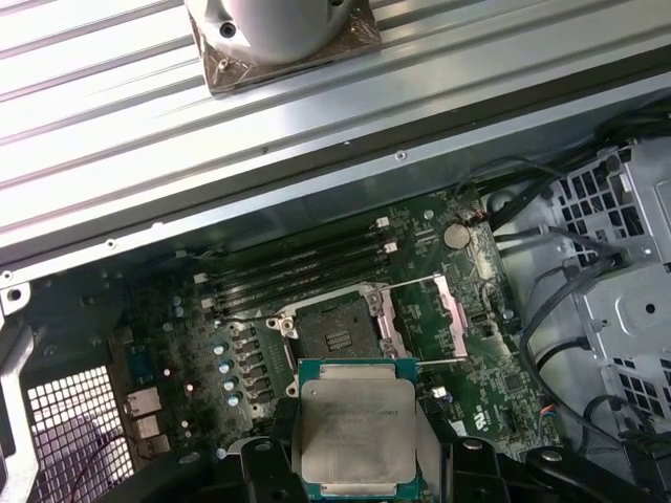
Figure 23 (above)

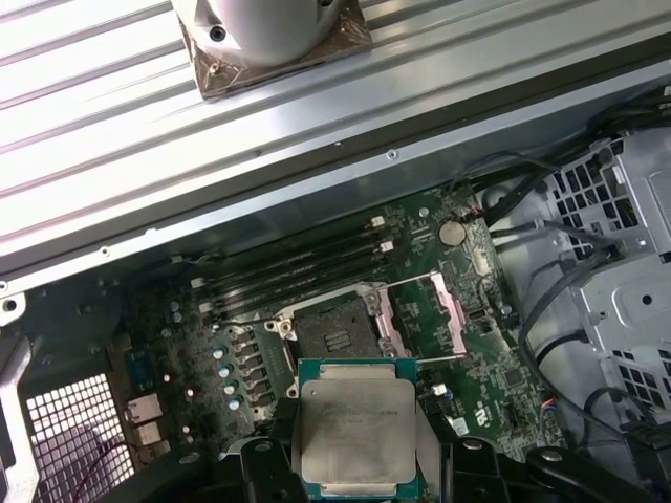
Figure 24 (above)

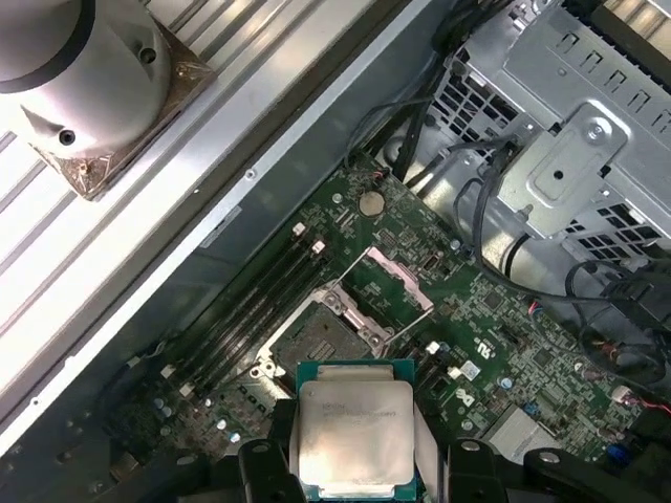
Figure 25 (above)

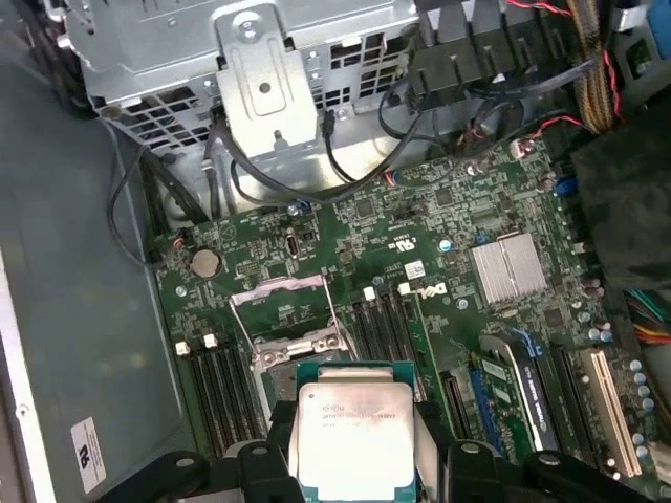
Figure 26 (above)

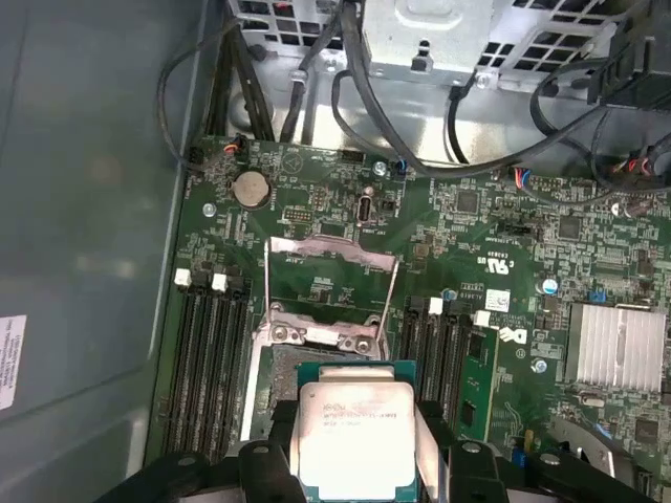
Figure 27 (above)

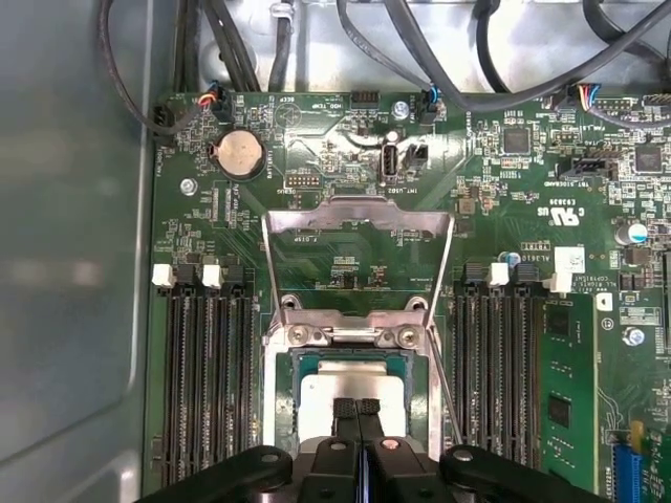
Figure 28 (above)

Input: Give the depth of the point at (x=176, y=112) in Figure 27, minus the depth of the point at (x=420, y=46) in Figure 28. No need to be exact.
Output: 82 mm
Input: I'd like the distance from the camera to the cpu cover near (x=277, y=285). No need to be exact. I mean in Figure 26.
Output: around 303 mm
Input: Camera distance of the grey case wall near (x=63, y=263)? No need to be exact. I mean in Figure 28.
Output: around 131 mm
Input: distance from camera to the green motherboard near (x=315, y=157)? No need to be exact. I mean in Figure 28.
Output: around 186 mm
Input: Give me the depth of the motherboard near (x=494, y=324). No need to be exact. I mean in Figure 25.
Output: around 326 mm
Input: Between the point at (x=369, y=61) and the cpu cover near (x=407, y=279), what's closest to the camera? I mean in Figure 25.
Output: the point at (x=369, y=61)
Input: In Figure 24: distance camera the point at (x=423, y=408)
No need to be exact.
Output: around 146 mm
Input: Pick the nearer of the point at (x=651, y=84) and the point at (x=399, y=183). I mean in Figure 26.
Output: the point at (x=651, y=84)
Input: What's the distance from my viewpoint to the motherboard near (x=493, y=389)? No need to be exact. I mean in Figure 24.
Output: around 325 mm
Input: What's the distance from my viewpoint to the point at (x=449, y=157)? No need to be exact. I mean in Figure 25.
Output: around 350 mm
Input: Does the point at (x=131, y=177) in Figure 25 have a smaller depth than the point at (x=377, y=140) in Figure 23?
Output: nope
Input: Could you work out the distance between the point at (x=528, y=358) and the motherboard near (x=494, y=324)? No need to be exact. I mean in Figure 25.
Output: around 38 mm
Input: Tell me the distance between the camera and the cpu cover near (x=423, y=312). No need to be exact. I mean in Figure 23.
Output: around 330 mm
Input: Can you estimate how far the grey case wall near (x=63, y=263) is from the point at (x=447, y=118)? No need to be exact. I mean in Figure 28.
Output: around 161 mm
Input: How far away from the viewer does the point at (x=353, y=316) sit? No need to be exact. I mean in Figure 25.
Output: around 321 mm
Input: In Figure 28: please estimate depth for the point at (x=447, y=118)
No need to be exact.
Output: around 186 mm
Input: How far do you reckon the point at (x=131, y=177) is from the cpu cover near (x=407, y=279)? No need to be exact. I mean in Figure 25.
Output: around 254 mm
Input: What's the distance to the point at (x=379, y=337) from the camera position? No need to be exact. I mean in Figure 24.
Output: around 325 mm
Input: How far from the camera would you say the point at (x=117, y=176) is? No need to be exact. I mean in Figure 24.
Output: around 368 mm
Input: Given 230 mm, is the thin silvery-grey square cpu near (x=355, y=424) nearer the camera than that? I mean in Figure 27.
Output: yep
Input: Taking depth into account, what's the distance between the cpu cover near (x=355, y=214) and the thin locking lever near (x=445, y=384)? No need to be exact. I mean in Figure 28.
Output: around 82 mm
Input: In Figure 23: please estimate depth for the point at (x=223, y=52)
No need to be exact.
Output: around 362 mm
